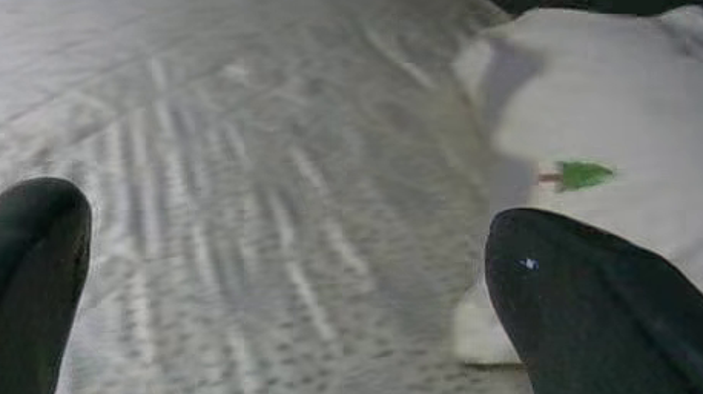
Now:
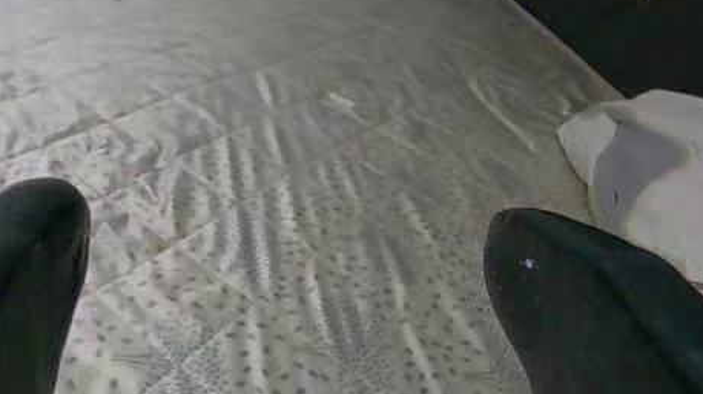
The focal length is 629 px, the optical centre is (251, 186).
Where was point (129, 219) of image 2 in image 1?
hidden
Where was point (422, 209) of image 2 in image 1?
[313, 157]
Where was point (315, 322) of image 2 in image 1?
[201, 274]
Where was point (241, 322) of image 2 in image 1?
[128, 285]
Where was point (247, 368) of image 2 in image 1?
[132, 324]
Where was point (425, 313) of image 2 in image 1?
[312, 250]
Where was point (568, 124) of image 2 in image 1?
[461, 57]
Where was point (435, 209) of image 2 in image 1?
[326, 155]
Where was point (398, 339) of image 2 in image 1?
[283, 277]
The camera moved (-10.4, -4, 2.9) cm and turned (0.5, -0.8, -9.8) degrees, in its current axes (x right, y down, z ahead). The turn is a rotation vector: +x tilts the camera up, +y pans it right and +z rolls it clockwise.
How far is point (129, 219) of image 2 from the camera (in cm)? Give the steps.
In image 1: hidden, so can't triangulate
Depth ~ 58.1 cm
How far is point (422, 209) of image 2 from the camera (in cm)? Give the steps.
In image 1: (313, 157)
Lens distortion: small
Without the rotation = (313, 157) rotated by (-0.5, 0.8, 9.8) degrees = (325, 174)
Parallax in x = 325 - 422 = -97 px
Pixels from centre = 325 - 251 = 74 px
Depth = (focal length * move right - pixels from centre * move ahead) / parallax = (629 * (-10.4) - 74 * 2.9) / (-97) = (-6541.6 - 214.6) / (-97) = -6756.2 / (-97) = 69.7 cm
